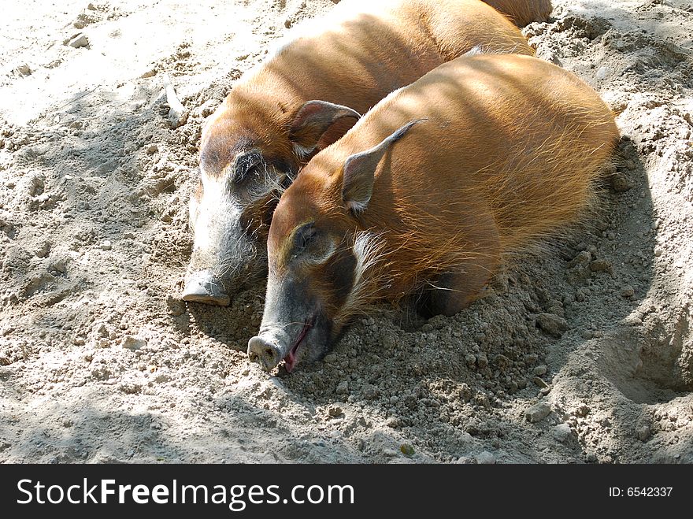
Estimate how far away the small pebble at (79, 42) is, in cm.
626.6
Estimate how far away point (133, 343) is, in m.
3.85
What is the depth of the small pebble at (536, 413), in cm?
351.4
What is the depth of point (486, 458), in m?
3.27
